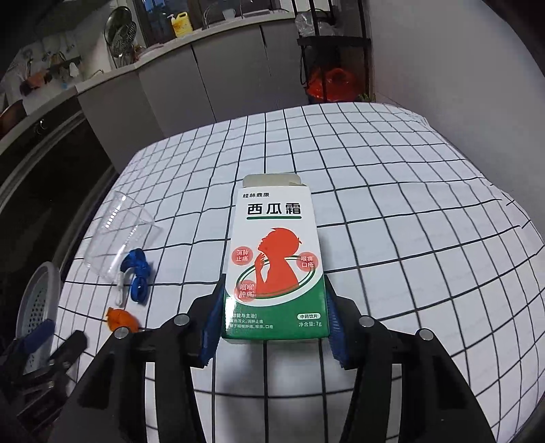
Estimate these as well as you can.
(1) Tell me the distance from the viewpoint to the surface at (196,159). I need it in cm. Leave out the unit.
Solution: 33.4
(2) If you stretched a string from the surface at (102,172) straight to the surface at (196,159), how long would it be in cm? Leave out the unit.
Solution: 61.8
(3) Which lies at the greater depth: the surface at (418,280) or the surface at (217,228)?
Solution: surface at (217,228)
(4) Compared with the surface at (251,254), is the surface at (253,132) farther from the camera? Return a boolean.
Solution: true
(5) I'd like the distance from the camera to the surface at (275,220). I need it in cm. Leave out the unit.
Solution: 12.3
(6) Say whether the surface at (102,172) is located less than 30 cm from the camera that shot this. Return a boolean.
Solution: false
